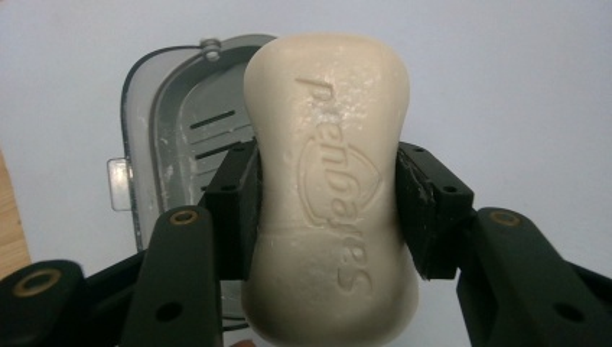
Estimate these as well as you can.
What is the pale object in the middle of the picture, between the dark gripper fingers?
A bar of soap

need distance the open grey soap dish at (181, 130) to the spot at (570, 83)
roughly 237 millimeters

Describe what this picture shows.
A black gripper holds a cream-coloured bar of soap with raised lettering above an open grey soap dish on a pale surface.

How far away from the viewer does the spot at (95, 42) sit?
Roughly 190 millimeters from the viewpoint.

Along the viewing direction, how far away is the open grey soap dish at (181, 130)?
It's about 152 millimeters away.

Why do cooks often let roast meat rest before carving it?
Resting helps the meat hold on to its juices when it is cut.

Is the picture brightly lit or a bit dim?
It is a bit dim, with soft, even light and a slightly soft focus.

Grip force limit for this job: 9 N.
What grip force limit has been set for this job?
9 N

